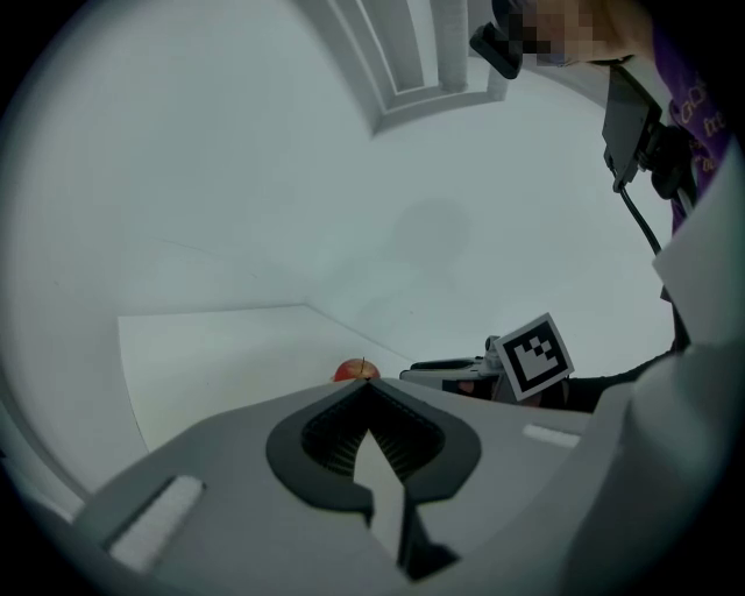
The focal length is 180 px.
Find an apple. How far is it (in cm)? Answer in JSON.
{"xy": [356, 370], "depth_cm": 27.1}
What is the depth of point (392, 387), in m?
0.094
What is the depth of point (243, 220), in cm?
35.2
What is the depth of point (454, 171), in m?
0.540
